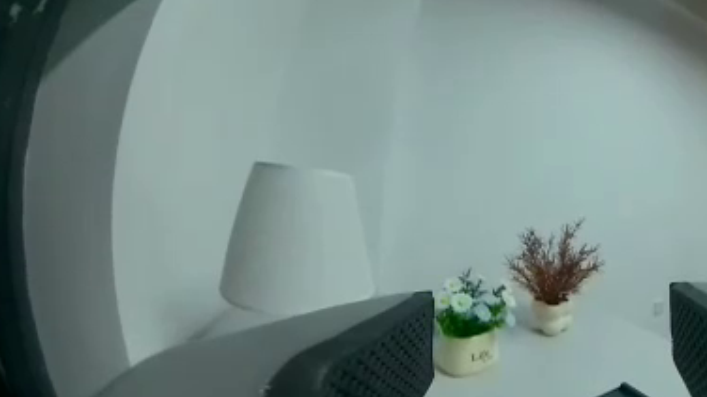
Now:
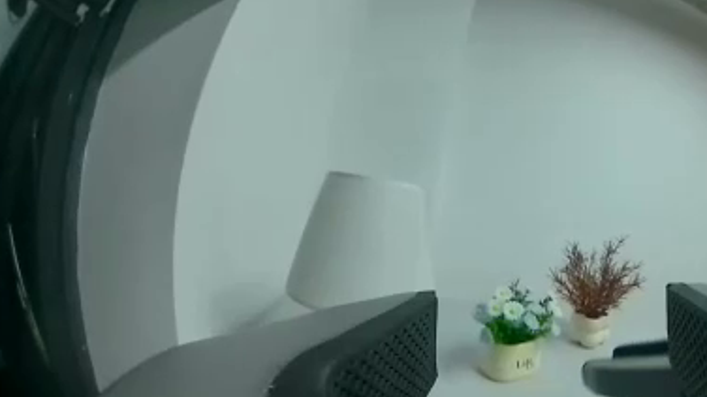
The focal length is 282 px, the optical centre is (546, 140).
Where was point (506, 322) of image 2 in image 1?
[456, 315]
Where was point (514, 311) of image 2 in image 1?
[462, 303]
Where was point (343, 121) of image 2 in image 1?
[288, 113]
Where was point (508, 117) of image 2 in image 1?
[463, 103]
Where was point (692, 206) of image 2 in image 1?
[654, 186]
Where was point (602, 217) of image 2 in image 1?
[564, 201]
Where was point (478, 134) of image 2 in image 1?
[432, 122]
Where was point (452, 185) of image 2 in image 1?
[407, 175]
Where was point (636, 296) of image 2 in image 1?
[596, 280]
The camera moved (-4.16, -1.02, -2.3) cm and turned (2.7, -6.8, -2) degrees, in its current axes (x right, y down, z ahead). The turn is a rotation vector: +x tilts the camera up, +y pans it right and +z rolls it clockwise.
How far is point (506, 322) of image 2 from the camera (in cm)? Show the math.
Same point in image 1: (456, 315)
Lens distortion: too large to triangulate
Estimated depth ≈ 46.4 cm
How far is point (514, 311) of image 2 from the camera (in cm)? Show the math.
Same point in image 1: (462, 303)
Lens distortion: too large to triangulate
Estimated depth ≈ 45.0 cm
